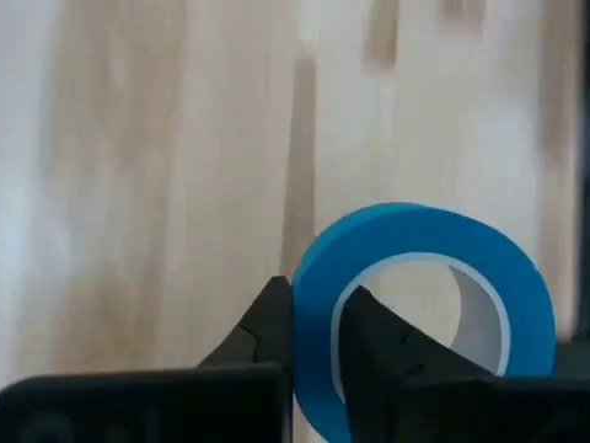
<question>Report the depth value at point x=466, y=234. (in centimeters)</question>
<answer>8.9</answer>
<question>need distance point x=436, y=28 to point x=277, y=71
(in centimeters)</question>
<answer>7.6</answer>
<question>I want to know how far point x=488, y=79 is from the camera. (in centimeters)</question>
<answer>18.0</answer>
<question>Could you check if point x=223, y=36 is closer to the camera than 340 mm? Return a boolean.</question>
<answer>true</answer>
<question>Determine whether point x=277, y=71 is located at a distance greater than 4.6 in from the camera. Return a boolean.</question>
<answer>true</answer>
